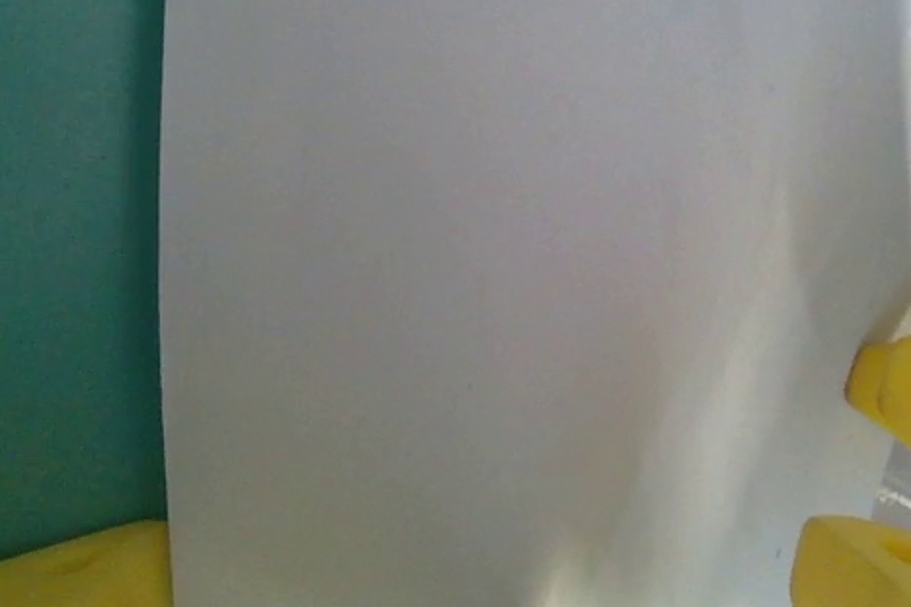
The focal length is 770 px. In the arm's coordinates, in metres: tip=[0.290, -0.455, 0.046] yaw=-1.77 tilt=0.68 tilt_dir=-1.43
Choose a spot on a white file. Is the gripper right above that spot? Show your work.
White file: at (535, 235)
Going straight down, the gripper lands at: (395, 486)
Error right in the picture ≈ 0.026 m
Error up in the picture ≈ 0.034 m
Picture right, in the arm's axes = (cos(yaw), sin(yaw)) = (cos(-1.77), sin(-1.77)) = (-0.198, -0.980)
Picture up, in the arm's axes = (-sin(yaw), cos(yaw)) = (0.980, -0.198)
Move = error right * picture right + error up * picture up = 0.026 * (-0.198, -0.980) + 0.034 * (0.980, -0.198) = (0.028, -0.032) m
New position = tip + move = (0.290, -0.455) + (0.028, -0.032) = (0.318, -0.487) m
Distance to move = sqrt(0.028^2 + (-0.032)^2) = 0.043 m
Lined up (within 0.02 m)? 0.043 >= 0.02, so no
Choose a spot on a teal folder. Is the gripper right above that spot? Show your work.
Teal folder: at (8, 196)
Going straight down, the gripper lands at: (395, 486)
Error right in the picture ≈ -0.042 m
Error up in the picture ≈ 0.047 m
Picture right, in the arm's axes = (cos(yaw), sin(yaw)) = (cos(-1.77), sin(-1.77)) = (-0.198, -0.980)
Picture up, in the arm's axes = (-sin(yaw), cos(yaw)) = (0.980, -0.198)
Move = error right * picture right + error up * picture up = -0.042 * (-0.198, -0.980) + 0.047 * (0.980, -0.198) = (0.054, 0.032) m
New position = tip + move = (0.290, -0.455) + (0.054, 0.032) = (0.344, -0.423) m
Distance to move = sqrt(0.054^2 + 0.032^2) = 0.063 m
Lined up (within 0.02 m)? 0.063 >= 0.02, so no
